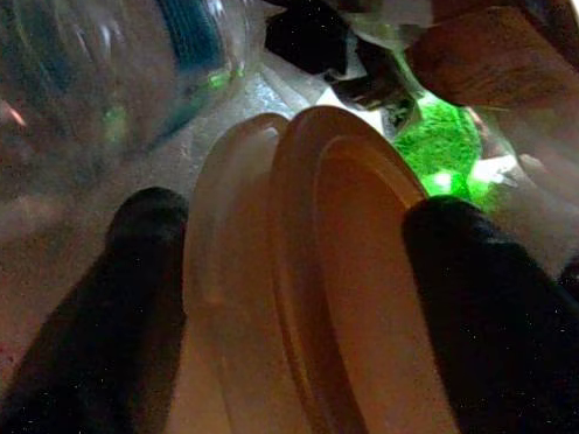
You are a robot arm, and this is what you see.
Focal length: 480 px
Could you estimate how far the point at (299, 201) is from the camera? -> 3.6 in
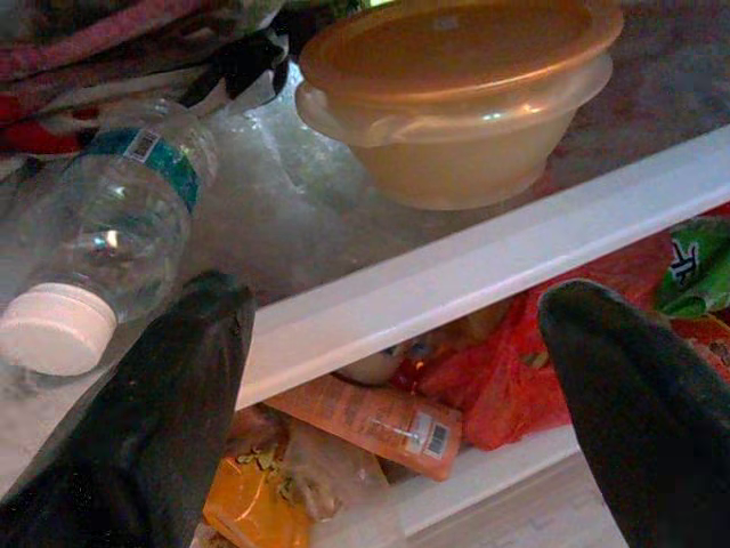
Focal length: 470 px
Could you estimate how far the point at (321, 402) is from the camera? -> 12.7 in
